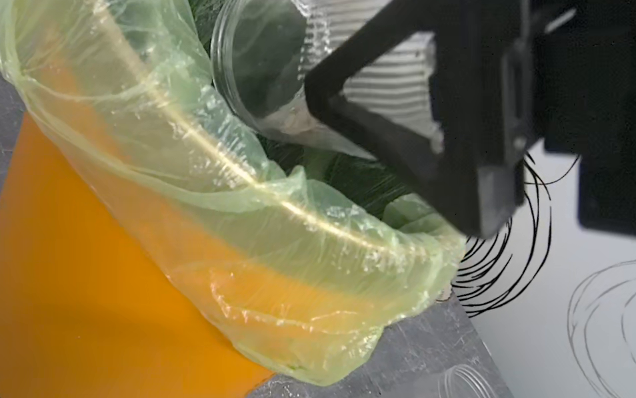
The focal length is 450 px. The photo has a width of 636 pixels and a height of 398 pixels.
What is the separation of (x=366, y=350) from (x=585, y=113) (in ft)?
0.40

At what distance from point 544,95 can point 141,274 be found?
0.15 m

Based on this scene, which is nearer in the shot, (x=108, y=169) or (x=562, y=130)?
(x=562, y=130)

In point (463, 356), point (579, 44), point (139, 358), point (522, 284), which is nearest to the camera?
point (579, 44)

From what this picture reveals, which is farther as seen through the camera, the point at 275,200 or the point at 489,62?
the point at 275,200

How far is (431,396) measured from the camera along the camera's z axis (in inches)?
16.05

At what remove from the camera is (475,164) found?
0.12 m

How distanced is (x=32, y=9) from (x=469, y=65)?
0.15 metres

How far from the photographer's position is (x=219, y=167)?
13.8cm

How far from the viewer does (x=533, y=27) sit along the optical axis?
0.11m

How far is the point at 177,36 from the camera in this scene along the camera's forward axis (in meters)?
0.15

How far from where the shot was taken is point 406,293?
0.17m

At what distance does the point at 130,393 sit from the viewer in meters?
0.22

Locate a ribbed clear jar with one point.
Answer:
(260, 47)

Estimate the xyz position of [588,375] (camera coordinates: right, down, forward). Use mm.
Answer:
(367, 236, 722)

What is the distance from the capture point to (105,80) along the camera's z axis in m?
0.14

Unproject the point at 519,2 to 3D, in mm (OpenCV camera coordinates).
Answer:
(37, -36, 100)

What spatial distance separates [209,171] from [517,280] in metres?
0.76
